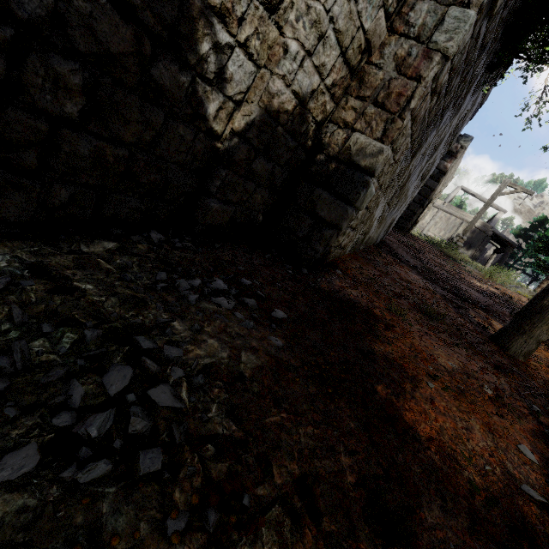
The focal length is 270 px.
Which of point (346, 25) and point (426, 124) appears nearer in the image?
point (346, 25)

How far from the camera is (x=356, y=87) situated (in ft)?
12.4

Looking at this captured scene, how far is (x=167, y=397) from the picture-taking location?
55.7 inches

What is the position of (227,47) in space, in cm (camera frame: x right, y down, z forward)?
(-42, -206, 249)

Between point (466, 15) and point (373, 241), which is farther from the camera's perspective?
point (373, 241)

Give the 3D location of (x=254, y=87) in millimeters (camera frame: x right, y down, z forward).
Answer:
(-217, -2019, 2957)

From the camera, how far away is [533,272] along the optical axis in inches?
1491

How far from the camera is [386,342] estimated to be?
9.79ft

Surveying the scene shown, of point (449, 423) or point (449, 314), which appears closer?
point (449, 423)

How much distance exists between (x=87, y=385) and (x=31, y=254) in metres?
1.21

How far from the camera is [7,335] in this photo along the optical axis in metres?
1.36

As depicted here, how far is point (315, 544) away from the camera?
120cm

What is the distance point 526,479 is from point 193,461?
2504 mm

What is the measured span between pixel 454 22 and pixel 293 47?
2091 mm

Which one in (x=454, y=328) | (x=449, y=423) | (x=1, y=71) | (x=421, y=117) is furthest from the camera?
(x=454, y=328)

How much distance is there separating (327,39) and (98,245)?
3.17 m

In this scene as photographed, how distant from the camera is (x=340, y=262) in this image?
514 cm

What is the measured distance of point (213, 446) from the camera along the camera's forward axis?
135 cm

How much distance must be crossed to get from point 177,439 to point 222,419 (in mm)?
274

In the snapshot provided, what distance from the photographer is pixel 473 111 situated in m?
7.47

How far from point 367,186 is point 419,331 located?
210cm

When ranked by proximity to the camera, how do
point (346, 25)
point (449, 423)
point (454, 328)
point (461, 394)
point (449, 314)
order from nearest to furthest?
point (449, 423), point (461, 394), point (346, 25), point (454, 328), point (449, 314)

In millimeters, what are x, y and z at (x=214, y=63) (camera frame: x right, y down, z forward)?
(-542, -1913, 2494)
